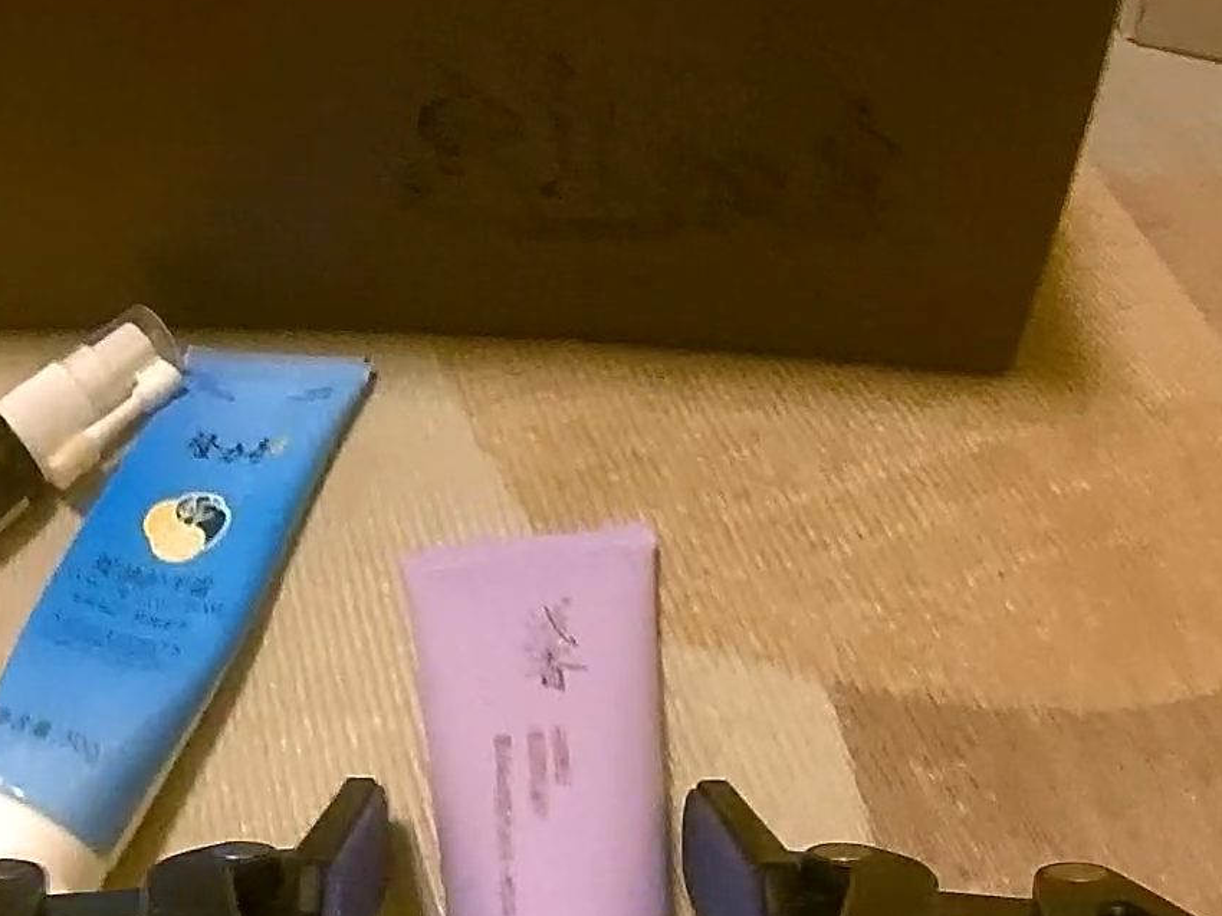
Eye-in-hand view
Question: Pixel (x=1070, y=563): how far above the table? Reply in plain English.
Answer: Measured up from the table, pixel (x=1070, y=563) is at 0 millimeters.

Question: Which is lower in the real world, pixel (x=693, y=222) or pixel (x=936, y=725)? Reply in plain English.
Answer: The one that's lower is pixel (x=936, y=725).

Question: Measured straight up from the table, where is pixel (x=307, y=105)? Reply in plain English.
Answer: Pixel (x=307, y=105) is 63 millimeters above the table.

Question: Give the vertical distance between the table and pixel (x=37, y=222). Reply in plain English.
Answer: Measured up from the table, pixel (x=37, y=222) is at 37 millimeters.

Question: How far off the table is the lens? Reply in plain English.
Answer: The camera is 164 millimeters above the table.

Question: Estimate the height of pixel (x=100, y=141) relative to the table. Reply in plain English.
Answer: Measured up from the table, pixel (x=100, y=141) is at 58 millimeters.

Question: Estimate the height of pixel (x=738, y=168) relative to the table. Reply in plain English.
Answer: Measured up from the table, pixel (x=738, y=168) is at 49 millimeters.

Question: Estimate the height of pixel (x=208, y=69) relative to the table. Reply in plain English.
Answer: Pixel (x=208, y=69) is 72 millimeters above the table.

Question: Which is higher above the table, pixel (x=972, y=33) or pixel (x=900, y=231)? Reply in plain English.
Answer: The one that's higher is pixel (x=972, y=33).

